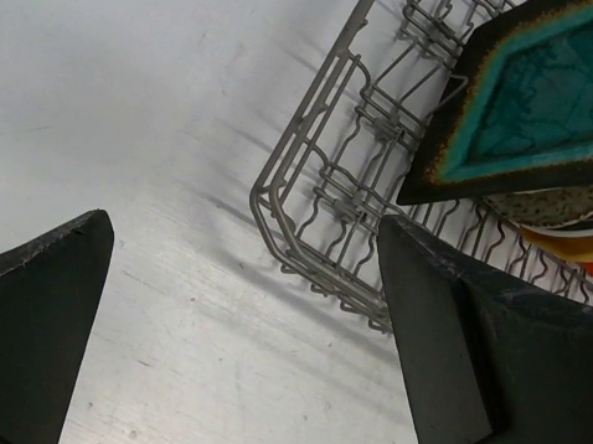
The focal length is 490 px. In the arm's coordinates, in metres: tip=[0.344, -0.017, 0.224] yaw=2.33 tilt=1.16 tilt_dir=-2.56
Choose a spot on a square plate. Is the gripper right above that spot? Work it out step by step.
Square plate: at (548, 97)
Where the gripper would land: (138, 259)
Gap right in the image ≈ 0.262 m
Gap up in the image ≈ 0.115 m
Image right, in the arm's axes = (cos(yaw), sin(yaw)) = (cos(2.33), sin(2.33)) = (-0.688, 0.725)
Image up, in the arm's axes = (-sin(yaw), cos(yaw)) = (-0.725, -0.688)
Move = gap right × image right + gap up × image up = 0.262 × (-0.688, 0.725) + 0.115 × (-0.725, -0.688) = (-0.264, 0.111) m
Goal = tip + move = (0.344, -0.017) + (-0.264, 0.111) = (0.080, 0.094) m
Length of the move = √((-0.264)² + 0.111²) = 0.286 m
Lined up (within 0.02 m)? 0.286 ≥ 0.02, so no
